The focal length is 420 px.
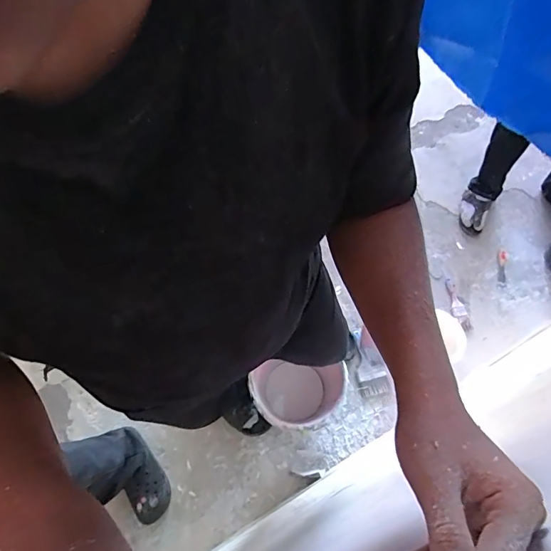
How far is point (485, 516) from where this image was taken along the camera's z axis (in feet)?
0.76

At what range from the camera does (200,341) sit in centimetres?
33.6

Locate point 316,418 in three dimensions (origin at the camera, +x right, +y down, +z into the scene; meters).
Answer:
(0.112, 0.390, 1.156)

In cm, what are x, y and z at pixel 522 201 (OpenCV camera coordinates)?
(93.6, -27.9, 159.8)

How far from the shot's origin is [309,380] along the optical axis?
1.33 m

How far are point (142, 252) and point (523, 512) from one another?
0.827 feet

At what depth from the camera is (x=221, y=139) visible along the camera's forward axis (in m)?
0.22

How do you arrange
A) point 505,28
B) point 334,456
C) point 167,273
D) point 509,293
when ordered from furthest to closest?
point 509,293
point 334,456
point 505,28
point 167,273

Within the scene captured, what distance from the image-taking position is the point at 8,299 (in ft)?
0.76

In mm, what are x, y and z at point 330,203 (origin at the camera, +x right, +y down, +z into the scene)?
(40, -52, 310)

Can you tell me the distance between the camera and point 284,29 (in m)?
0.21

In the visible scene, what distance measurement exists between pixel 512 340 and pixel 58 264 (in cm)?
153.3

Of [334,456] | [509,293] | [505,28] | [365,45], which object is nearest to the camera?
[365,45]

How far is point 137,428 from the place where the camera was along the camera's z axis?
128.5cm

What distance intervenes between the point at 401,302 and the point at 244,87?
21.7 centimetres

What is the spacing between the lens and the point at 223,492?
124.8cm

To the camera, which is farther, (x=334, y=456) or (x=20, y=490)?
(x=334, y=456)

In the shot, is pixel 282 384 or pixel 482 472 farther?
pixel 282 384

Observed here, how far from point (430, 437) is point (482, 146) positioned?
1624 millimetres

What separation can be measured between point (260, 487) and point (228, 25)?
1.30 meters

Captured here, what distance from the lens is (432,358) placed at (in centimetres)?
32.4

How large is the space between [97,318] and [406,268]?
247mm

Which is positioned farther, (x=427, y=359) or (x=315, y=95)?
(x=427, y=359)
